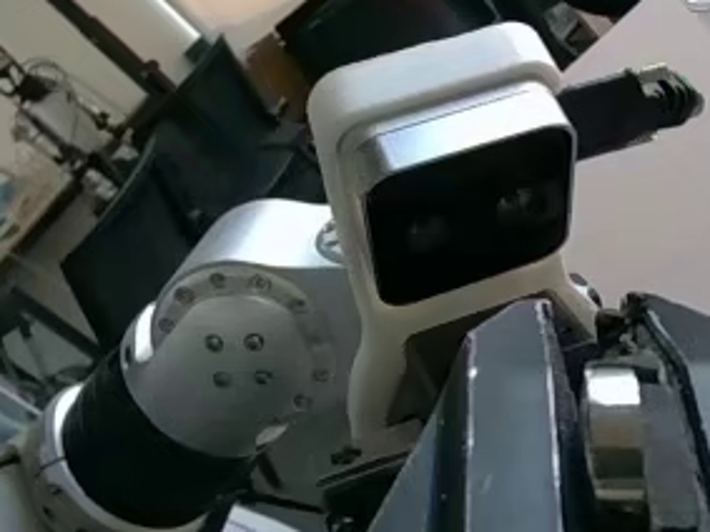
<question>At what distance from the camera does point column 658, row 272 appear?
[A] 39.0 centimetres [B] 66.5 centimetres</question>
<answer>A</answer>
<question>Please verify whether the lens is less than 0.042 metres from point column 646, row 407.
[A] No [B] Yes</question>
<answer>A</answer>
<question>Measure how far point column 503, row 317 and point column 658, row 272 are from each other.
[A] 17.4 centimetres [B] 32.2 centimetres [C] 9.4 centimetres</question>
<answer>B</answer>
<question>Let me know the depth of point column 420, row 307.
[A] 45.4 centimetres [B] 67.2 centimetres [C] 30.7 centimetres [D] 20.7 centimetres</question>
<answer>D</answer>
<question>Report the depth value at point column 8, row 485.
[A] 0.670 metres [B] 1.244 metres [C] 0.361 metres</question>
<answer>C</answer>
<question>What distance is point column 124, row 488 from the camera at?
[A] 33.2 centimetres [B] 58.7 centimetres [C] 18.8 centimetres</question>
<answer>A</answer>
